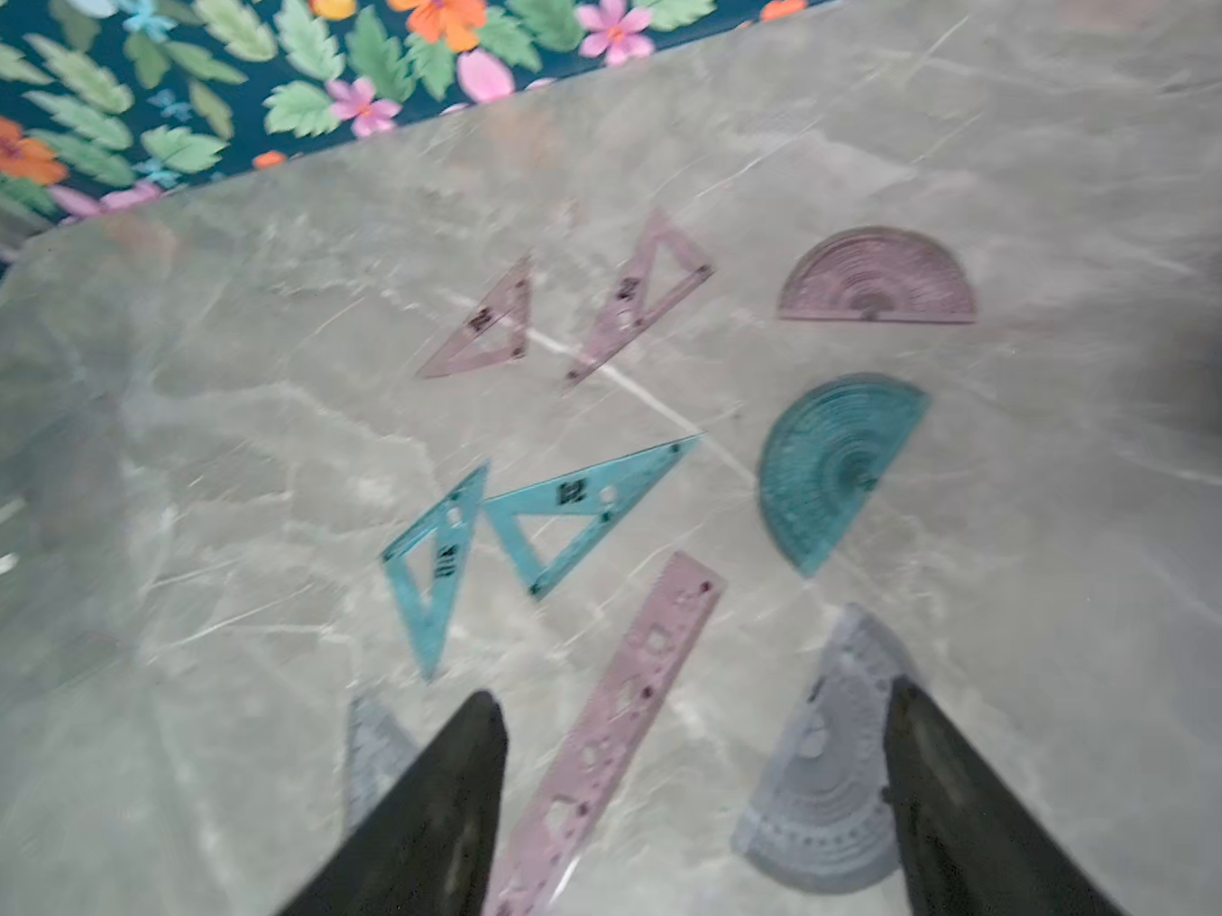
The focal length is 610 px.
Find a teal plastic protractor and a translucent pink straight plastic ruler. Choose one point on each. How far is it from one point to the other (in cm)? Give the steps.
Teal plastic protractor: at (833, 461), depth ~ 29.2 cm
Translucent pink straight plastic ruler: at (608, 742), depth ~ 26.7 cm
Gap in the image plane ~ 15.5 cm
Depth gap = 29.2 - 26.7 = 2.5 cm
Distance = sqrt(gap in the image plane**2 + depth gap**2) = sqrt(15.5**2 + 2.5**2) = 15.7 cm
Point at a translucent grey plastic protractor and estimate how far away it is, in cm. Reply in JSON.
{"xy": [824, 796], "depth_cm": 23.6}
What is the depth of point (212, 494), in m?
0.410
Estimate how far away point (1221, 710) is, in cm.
21.2
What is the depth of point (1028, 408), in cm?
27.6
